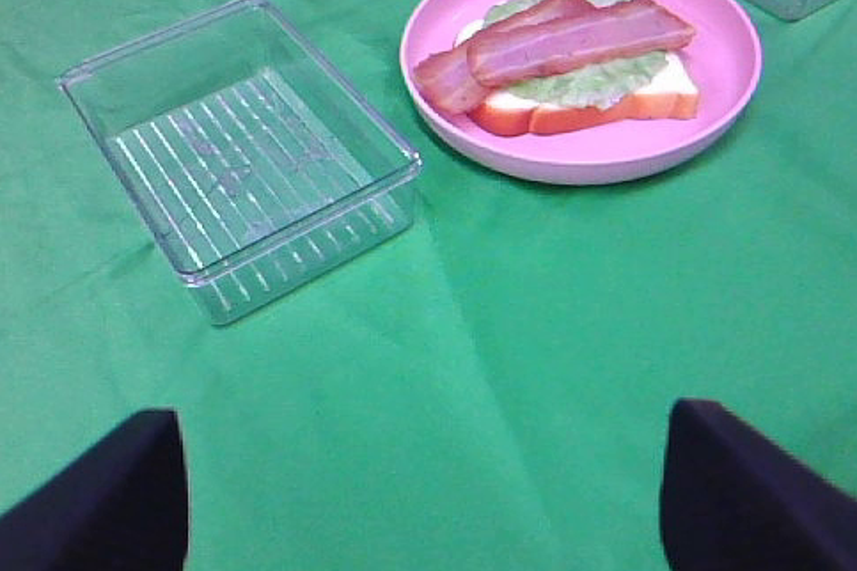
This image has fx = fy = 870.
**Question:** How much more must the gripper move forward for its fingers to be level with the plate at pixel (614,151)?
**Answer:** 15.0 inches

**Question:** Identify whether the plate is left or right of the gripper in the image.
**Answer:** right

